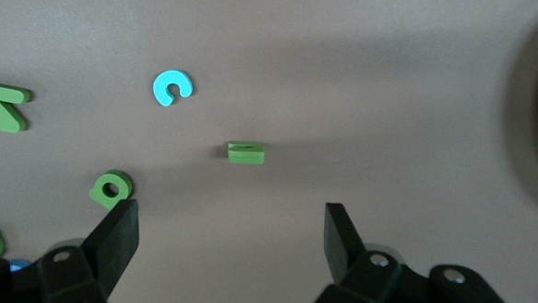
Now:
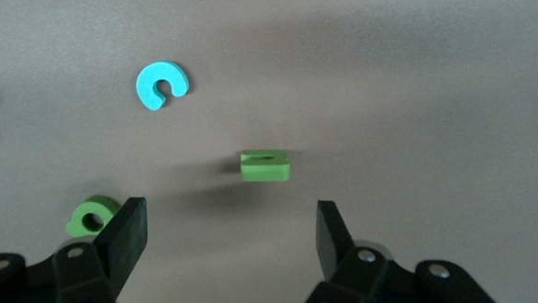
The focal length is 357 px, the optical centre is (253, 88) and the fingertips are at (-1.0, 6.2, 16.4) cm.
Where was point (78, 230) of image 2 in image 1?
[99, 196]
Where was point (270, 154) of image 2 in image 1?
[250, 144]
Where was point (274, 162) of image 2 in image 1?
[254, 150]
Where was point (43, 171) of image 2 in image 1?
[73, 148]
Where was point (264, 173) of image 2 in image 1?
[246, 158]
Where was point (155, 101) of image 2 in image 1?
[166, 99]
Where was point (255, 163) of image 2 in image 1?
[239, 150]
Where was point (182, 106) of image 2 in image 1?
[186, 104]
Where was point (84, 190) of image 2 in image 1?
[105, 165]
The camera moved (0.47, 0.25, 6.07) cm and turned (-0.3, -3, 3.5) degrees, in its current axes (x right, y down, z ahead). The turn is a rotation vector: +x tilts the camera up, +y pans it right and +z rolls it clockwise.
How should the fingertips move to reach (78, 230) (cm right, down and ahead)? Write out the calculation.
Same point in image 1: (99, 196)
Lens distortion: small
With the camera's turn undone = (99, 196) rotated by (0.3, 3, -3.5) degrees = (128, 200)
Disparity in x = 128 - 78 = 50 px
Pixels from centre = 128 - 253 = -125 px
Depth = (focal length · move right - pixels from centre · move ahead) / disparity = (357 · 0.47 - (-125) · 6.07) / 50 = (167.79 - (-758.75)) / 50 = 926.54 / 50 = 18.5 cm
Right of the camera ≈ -9.2 cm
Down from the camera ≈ 7.5 cm
Offset = (right, down, depth) - fingertips = (-9.2, 7.5, 18.5) - (-1.0, 6.2, 16.4) = (-8.2, 1.3, 2.1) cm
Between the fingers? no
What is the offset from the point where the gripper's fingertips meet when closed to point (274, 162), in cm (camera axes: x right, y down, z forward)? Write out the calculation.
Same point in image 1: (254, 150)
Lens distortion: small
With the camera's turn undone = (254, 150) rotated by (0.3, 3, -3.5) degrees = (276, 147)
Disparity in y = 147 - 162 = -15 px
Pixels from centre = 147 - 88 = 59 px
Depth = (focal length · move down - pixels from centre · move ahead) / disparity = (357 · 0.25 - 59 · 6.07) / (-15) = (89.25 - 358.13) / (-15) = -268.88 / (-15) = 17.9 cm
Right of the camera = (x - centre x) · depth / focal length = (274 - 253) · 17.9 / 357 = 1.1 cm
Down from the camera = (y - centre y) · depth / focal length = (162 - 88) · 17.9 / 357 = 3.7 cm
Offset = (right, down, depth) - fingertips = (1.1, 3.7, 17.9) - (-1.0, 6.2, 16.4) = (2.1, -2.5, 1.5) cm
Between the fingers? no
